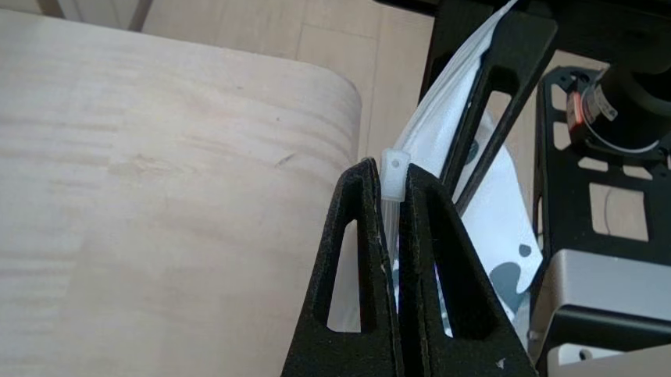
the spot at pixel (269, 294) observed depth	24.6 cm
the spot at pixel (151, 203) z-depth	25.7 cm
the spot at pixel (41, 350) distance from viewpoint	21.9 cm
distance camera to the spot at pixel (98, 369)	22.0 cm
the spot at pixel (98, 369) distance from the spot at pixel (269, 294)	8.0 cm
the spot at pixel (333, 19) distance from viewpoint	137.1 cm
